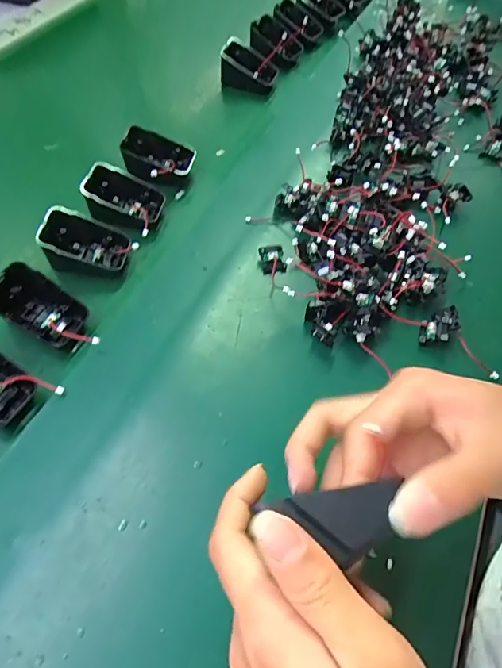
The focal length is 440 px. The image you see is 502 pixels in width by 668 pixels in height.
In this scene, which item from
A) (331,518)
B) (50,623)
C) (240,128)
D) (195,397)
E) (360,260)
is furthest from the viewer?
(240,128)

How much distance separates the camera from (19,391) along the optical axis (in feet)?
1.051

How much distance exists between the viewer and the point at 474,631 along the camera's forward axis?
32.9cm

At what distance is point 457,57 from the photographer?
0.588m

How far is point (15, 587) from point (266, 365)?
0.209 metres

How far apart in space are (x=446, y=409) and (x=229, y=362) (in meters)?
0.166

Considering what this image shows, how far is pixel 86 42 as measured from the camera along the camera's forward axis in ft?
2.664

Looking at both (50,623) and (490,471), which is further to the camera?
(50,623)

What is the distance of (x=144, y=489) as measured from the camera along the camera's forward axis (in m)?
0.286

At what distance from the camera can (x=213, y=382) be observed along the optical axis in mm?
329

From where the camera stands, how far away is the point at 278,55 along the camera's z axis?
1.902 ft

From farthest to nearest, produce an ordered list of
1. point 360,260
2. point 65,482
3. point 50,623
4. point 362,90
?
point 362,90 → point 360,260 → point 65,482 → point 50,623

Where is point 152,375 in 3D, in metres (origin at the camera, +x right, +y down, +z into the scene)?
(-0.074, 0.031, 0.332)

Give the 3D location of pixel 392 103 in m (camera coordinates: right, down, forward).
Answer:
(0.157, -0.256, 0.494)

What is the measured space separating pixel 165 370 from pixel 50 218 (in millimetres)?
165

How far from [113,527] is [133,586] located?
3.5 cm

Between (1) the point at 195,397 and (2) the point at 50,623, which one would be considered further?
(1) the point at 195,397

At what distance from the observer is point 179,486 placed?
0.289 meters

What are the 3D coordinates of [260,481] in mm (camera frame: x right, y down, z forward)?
(5, 73, 222)

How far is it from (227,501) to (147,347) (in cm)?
16.9

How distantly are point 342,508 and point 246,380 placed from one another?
15.8 centimetres

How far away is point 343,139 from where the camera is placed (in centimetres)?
49.1
